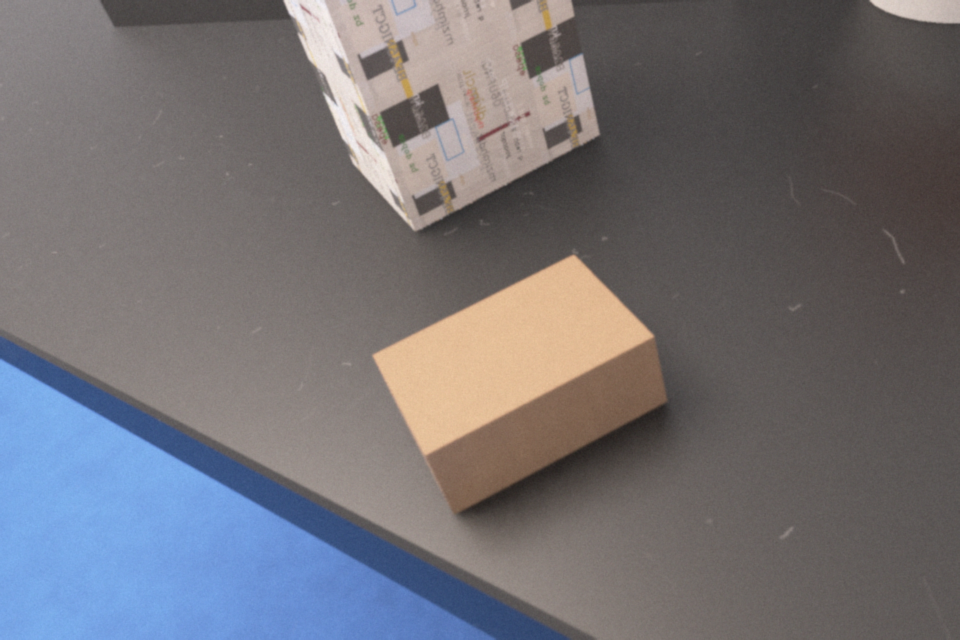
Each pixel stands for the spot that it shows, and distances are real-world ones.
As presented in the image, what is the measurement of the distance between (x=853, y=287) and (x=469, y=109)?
0.138m

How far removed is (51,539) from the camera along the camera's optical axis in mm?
1272

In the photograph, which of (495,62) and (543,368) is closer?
(543,368)

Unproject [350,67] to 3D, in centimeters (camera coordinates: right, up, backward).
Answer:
(-4.0, 7.9, -28.0)

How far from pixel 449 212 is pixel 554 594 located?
16.2 cm

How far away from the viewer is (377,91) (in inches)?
11.34

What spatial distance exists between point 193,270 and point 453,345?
15.3cm

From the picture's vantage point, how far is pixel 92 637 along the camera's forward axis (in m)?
1.122

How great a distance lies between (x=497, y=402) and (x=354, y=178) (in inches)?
6.96

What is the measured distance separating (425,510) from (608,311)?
6.9cm

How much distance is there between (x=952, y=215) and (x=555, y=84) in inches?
5.32

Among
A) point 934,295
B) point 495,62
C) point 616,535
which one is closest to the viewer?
point 616,535

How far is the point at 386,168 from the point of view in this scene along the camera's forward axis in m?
0.310

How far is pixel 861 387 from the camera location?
0.715 ft

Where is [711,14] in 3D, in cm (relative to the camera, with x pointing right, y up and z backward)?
(10.0, 13.1, -38.5)

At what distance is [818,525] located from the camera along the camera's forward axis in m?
0.194

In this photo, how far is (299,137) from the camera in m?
0.406

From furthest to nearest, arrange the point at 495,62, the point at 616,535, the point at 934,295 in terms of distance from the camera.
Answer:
the point at 495,62
the point at 934,295
the point at 616,535

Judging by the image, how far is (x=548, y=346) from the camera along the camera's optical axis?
224 mm

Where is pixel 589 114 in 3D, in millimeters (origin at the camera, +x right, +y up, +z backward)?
(40, 76, -329)

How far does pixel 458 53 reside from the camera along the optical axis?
294mm

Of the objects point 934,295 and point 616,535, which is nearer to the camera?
point 616,535

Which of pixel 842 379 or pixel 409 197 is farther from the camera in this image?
pixel 409 197
